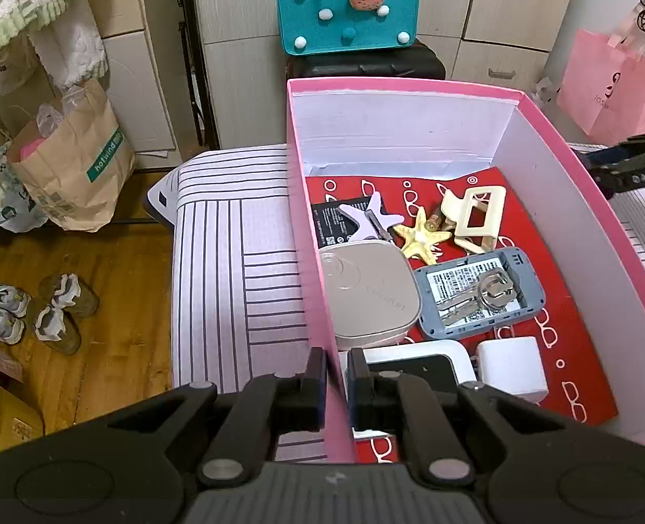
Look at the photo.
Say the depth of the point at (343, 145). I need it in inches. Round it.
12 inches.
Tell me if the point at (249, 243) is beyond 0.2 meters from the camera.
Yes.
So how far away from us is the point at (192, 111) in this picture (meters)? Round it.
1.23 meters.
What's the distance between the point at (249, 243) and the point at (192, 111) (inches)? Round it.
44 inches.
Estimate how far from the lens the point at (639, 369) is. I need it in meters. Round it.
0.18 meters.
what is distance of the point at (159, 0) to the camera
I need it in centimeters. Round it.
85 centimeters.
